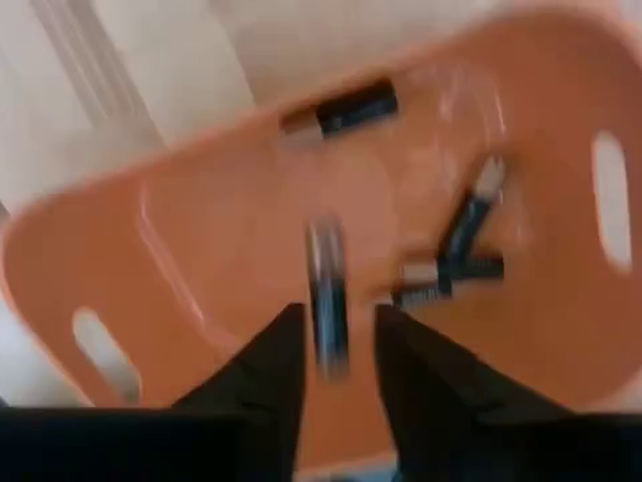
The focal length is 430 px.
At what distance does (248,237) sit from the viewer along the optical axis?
0.214 m

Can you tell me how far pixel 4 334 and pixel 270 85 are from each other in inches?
8.39

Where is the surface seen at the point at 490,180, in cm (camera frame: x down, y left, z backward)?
(-2.7, -7.6, -20.0)

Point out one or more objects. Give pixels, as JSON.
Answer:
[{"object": "dark battery", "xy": [328, 295]}]

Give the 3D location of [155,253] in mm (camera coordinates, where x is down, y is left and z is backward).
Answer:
(7, 85, -219)

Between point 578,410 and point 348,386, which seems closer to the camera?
point 578,410

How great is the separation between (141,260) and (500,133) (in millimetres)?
177

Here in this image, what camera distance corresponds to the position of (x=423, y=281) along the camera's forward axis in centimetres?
22.2

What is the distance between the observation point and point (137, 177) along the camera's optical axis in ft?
0.640

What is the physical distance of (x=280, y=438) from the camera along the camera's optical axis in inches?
2.41

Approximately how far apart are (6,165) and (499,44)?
0.737 feet

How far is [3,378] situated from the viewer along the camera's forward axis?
26.1 centimetres

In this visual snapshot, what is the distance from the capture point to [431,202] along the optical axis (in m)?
0.206

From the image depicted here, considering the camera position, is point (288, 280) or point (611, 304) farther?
point (288, 280)

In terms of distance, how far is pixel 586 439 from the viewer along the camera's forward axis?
0.129ft

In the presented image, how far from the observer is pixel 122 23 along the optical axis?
0.173 meters

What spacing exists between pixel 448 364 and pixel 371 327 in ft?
0.534
